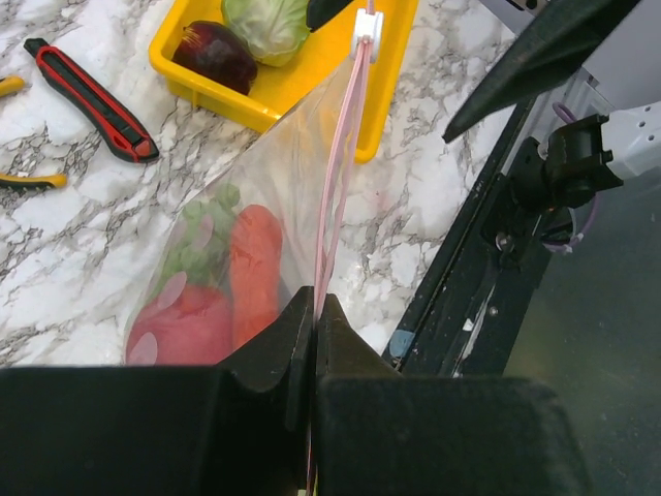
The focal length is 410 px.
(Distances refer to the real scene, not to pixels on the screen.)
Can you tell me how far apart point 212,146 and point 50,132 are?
0.505 feet

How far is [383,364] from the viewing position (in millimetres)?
84

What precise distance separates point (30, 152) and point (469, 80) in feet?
1.871

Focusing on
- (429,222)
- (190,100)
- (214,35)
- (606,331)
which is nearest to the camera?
(214,35)

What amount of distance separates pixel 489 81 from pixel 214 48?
32.3 cm

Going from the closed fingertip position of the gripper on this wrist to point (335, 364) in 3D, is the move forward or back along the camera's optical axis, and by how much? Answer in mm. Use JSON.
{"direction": "back", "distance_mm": 68}

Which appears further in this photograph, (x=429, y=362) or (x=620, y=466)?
(x=620, y=466)

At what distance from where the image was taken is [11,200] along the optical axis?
1.209 feet

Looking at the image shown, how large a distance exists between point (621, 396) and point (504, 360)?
0.681ft

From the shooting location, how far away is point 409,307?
487mm

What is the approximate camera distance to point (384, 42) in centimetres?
54.9

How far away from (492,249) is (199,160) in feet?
1.274

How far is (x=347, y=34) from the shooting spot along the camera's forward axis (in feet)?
1.779

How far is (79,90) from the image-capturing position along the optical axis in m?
0.398

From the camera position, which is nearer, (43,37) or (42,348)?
(42,348)

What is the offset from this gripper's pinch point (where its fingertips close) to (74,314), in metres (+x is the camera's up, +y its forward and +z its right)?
(-0.038, 0.216, -0.229)

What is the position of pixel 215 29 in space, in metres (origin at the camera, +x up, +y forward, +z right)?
(0.222, 0.399, -0.117)

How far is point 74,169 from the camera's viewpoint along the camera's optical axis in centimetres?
39.2

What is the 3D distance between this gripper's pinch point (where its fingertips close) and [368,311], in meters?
0.324

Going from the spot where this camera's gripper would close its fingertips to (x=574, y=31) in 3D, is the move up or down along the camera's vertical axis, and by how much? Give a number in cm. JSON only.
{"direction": "up", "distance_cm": 10.4}

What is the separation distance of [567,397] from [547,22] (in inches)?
20.72

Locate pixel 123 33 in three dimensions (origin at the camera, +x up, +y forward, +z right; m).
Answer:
(0.242, 0.441, -0.231)

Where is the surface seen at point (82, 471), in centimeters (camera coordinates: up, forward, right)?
(-1.5, 2.8, -1.8)

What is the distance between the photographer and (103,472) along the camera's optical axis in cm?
2.8

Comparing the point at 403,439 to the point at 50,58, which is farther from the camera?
the point at 50,58

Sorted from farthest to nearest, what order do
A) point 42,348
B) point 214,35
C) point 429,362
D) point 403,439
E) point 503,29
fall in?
point 503,29 → point 429,362 → point 214,35 → point 42,348 → point 403,439

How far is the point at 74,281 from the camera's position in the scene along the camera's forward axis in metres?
0.372
